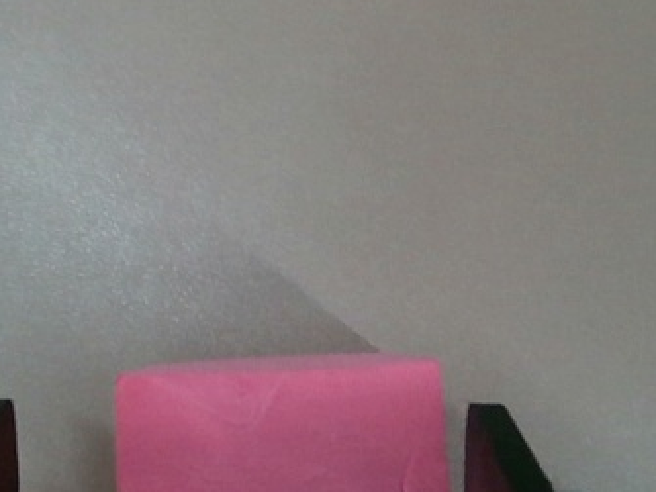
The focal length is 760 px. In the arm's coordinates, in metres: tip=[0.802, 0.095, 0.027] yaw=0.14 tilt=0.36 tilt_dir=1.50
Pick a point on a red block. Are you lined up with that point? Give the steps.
Red block: pixel (282, 485)
Going straight down, the gripper lands at: (240, 446)
Gap right in the image ≈ 0.007 m
Gap up in the image ≈ -0.004 m
Image right, in the arm's axes = (cos(yaw), sin(yaw)) = (cos(0.14), sin(0.14)) = (0.990, 0.140)
Image up, in the arm's axes = (-sin(yaw), cos(yaw)) = (-0.140, 0.990)
Move = gap right × image right + gap up × image up = 0.007 × (0.990, 0.140) + (-0.004) × (-0.140, 0.990) = (0.007, -0.003) m
Target = tip + move = (0.802, 0.095) + (0.007, -0.003) = (0.809, 0.092) m
Distance to move = √(0.007² + (-0.003)²) = 0.008 m
Lined up (within 0.02 m)? 0.008 < 0.02, so yes
